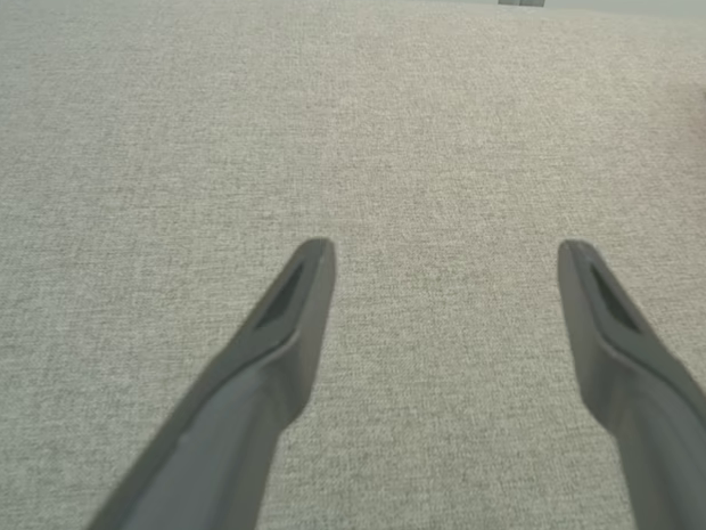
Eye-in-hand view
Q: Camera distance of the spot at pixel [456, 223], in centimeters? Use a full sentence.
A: Along the camera's viewing axis, the spot at pixel [456, 223] is 22.7 cm out.
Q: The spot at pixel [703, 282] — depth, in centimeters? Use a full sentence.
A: The distance from the camera to the spot at pixel [703, 282] is 20.7 cm.
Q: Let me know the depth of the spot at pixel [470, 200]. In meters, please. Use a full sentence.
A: The spot at pixel [470, 200] appears at a camera distance of 0.237 m.
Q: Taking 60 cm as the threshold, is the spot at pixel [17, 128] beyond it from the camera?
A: Nope.
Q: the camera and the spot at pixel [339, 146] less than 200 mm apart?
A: Nope.
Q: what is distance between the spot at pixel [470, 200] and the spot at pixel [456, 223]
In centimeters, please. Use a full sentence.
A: In the real scene, the spot at pixel [470, 200] and the spot at pixel [456, 223] are separated by 1.7 cm, point to point.
